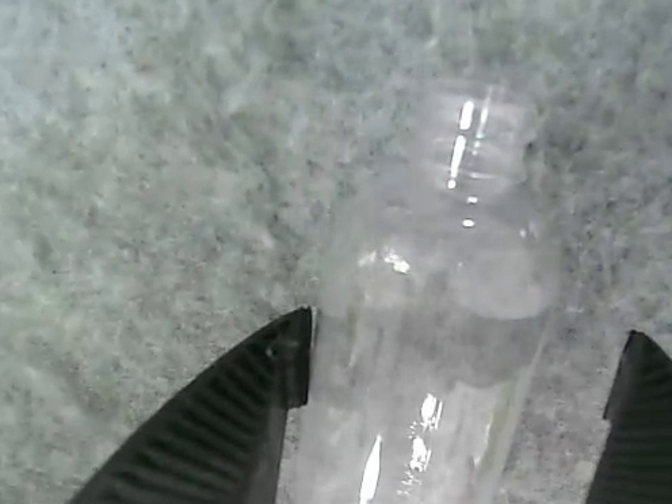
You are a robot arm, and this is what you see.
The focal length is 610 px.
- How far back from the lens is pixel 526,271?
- 12.5 cm.
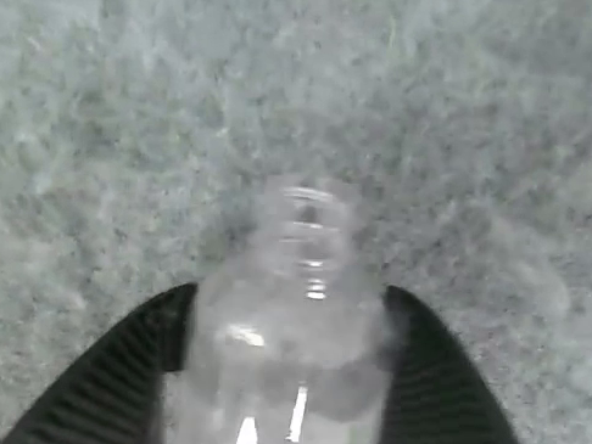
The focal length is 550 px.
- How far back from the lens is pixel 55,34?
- 10.8 cm.
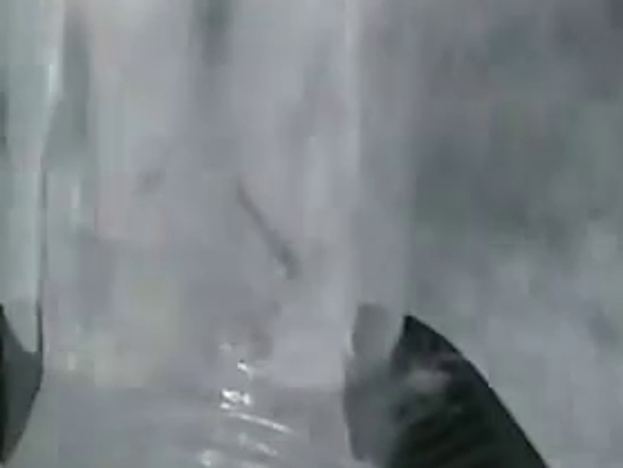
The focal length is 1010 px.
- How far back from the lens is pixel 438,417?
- 11.3 cm.
